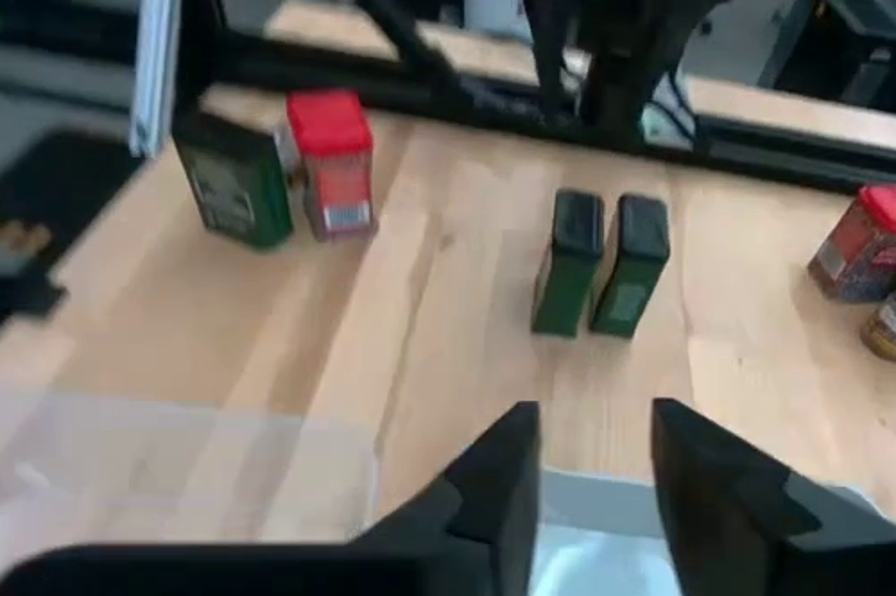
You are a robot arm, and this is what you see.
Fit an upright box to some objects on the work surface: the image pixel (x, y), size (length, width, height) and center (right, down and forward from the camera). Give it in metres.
- green tin: [570, 262]; [0.052, 0.032, 0.083]; [0.073, -0.017, 0.370] m
- green tin: [638, 240]; [0.052, 0.035, 0.082]; [0.114, -0.015, 0.371] m

